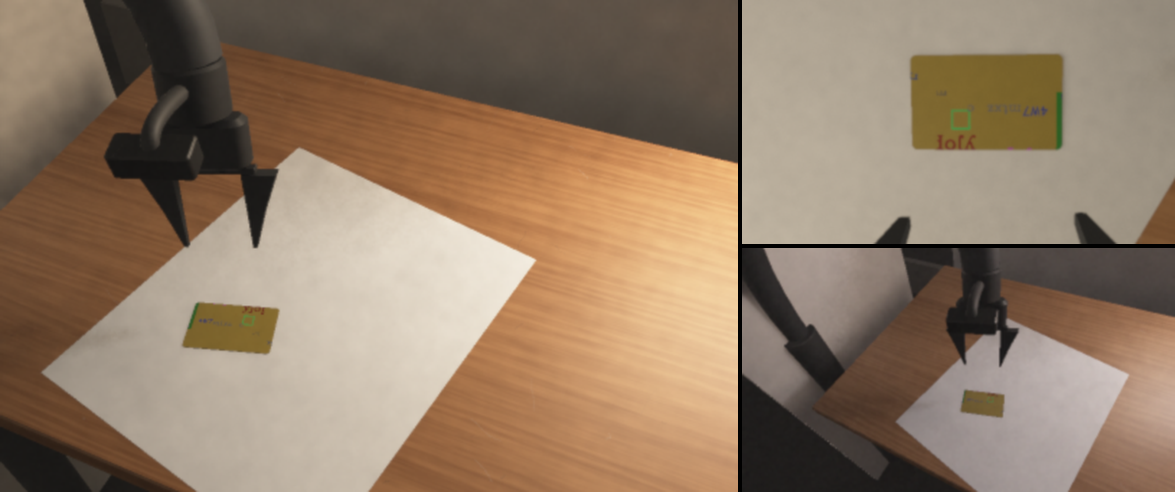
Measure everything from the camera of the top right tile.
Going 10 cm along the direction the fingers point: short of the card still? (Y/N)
N
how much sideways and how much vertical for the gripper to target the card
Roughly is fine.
0 cm left, then 2 cm up
